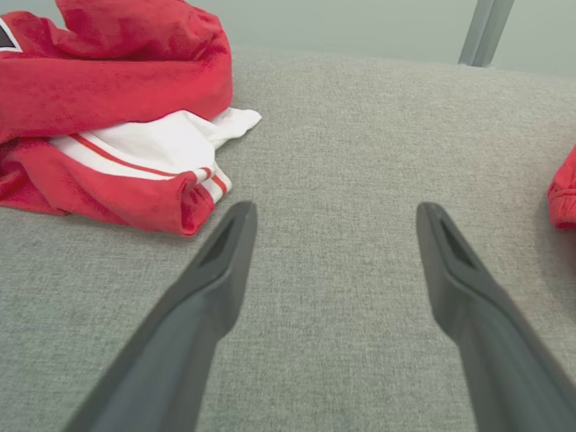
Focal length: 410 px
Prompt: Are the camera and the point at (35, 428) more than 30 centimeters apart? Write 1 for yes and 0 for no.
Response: 0

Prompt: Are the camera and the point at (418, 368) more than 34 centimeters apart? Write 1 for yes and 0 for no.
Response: 0

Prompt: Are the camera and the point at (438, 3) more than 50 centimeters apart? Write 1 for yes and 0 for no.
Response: 1

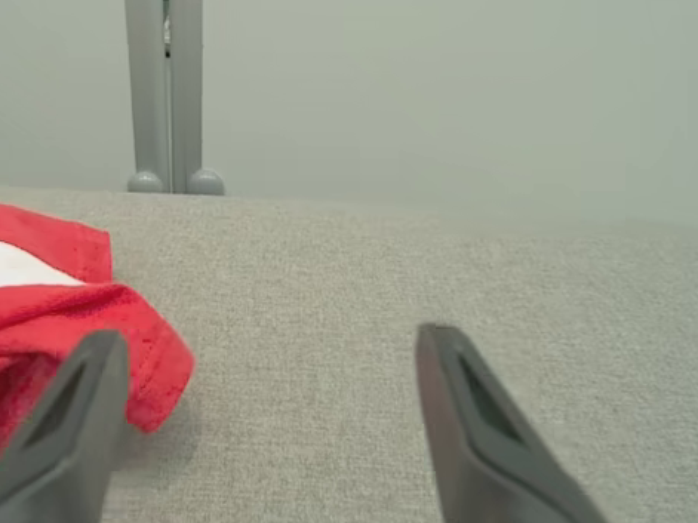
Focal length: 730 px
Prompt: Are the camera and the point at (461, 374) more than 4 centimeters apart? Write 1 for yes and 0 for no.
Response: 1

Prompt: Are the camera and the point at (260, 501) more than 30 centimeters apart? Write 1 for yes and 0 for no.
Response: 0

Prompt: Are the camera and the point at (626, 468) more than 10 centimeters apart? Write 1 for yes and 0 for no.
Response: 1

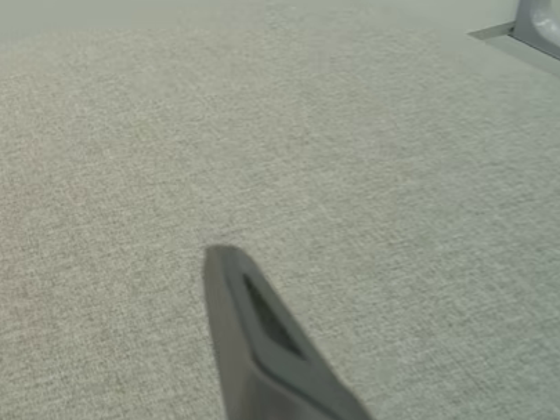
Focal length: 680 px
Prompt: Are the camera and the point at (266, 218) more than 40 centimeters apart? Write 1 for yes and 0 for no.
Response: 0

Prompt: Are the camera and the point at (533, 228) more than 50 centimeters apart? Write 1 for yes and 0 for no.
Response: 0

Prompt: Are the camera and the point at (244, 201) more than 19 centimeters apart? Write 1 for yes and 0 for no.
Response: 1

